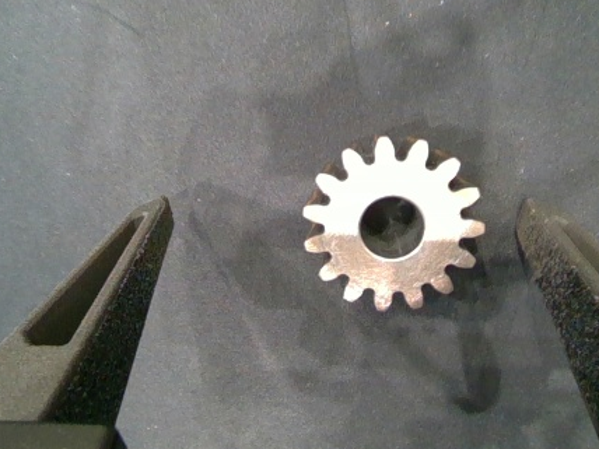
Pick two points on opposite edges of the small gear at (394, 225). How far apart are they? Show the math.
True size ~ 3.9 cm
Edges: (390, 138), (397, 291)
Size in the image = sqrt((397 - 390)**2 + (291 - 138)**2) = 153 px
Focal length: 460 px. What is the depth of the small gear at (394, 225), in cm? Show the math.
Distance = focal length * true size / size in the image = 460 * 3.9 / 153 = 11.7 cm
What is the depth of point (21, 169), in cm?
14.0
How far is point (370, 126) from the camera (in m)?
0.13
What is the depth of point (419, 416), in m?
0.15
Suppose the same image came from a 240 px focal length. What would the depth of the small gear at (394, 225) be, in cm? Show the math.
Distance = focal length * true size / size in the image = 240 * 3.9 / 153 = 6.1 cm
